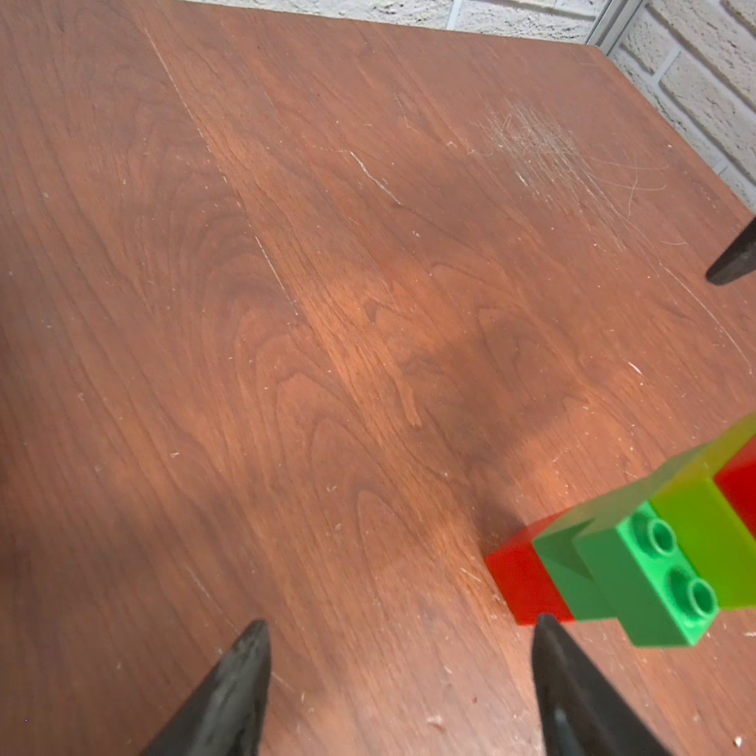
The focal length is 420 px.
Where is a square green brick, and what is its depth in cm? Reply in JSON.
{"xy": [664, 605], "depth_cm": 10.6}
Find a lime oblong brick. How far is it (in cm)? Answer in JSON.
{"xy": [727, 557], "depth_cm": 10.7}
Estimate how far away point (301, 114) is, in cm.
30.2
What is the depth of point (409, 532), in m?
0.193
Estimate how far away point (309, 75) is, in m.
0.329
